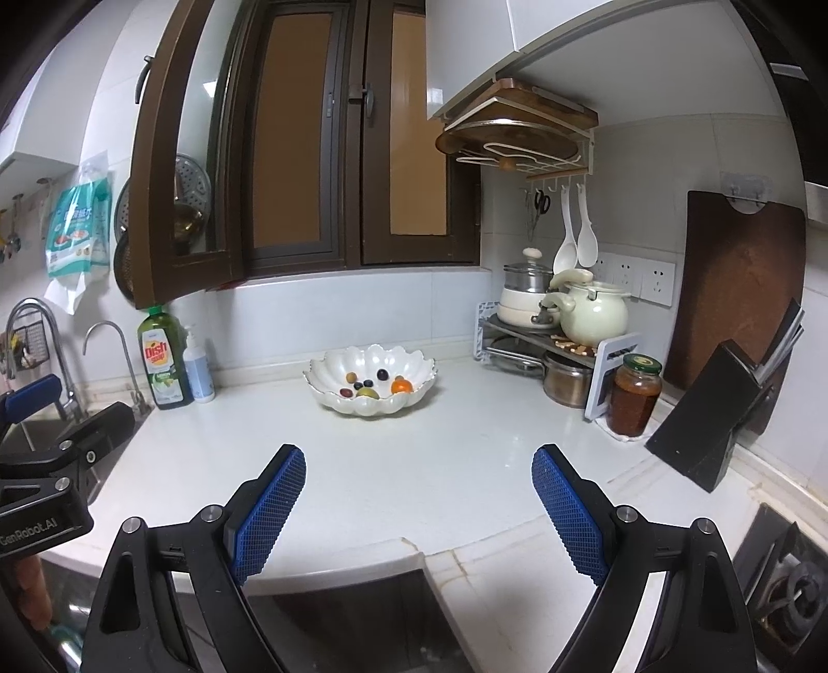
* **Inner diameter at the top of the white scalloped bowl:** 26.5 cm
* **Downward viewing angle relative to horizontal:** 17 deg
